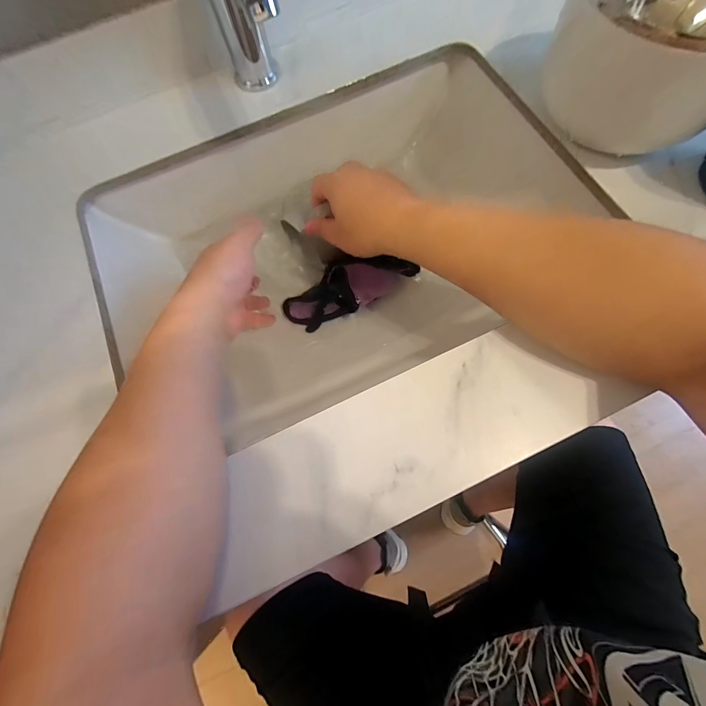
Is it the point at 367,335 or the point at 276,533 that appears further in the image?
the point at 367,335

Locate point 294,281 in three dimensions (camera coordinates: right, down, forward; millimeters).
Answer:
(-75, -91, 417)

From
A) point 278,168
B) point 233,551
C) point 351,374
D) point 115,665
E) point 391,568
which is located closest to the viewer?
point 115,665

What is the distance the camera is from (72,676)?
140 mm

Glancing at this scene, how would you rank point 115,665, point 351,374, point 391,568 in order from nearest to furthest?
point 115,665 < point 351,374 < point 391,568

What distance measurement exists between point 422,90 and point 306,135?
152mm

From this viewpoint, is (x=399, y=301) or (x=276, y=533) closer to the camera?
(x=276, y=533)

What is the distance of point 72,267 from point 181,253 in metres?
0.116

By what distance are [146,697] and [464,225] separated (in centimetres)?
31.1

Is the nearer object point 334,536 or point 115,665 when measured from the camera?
point 115,665

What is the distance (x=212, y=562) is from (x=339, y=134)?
48.3cm

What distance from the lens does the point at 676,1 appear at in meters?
0.254

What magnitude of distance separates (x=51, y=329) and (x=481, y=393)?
1.163ft

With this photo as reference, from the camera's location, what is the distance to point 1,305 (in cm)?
27.6

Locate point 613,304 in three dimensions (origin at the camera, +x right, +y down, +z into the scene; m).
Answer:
(0.153, -0.029, 0.191)

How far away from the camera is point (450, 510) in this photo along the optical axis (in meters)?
0.863

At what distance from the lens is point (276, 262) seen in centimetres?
42.2

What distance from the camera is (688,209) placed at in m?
0.269

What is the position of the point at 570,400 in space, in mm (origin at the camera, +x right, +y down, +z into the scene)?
(157, 34, 235)

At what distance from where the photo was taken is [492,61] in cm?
34.4

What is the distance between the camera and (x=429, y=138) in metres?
0.429

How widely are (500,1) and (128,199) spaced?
460 millimetres

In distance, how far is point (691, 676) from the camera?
0.572 feet
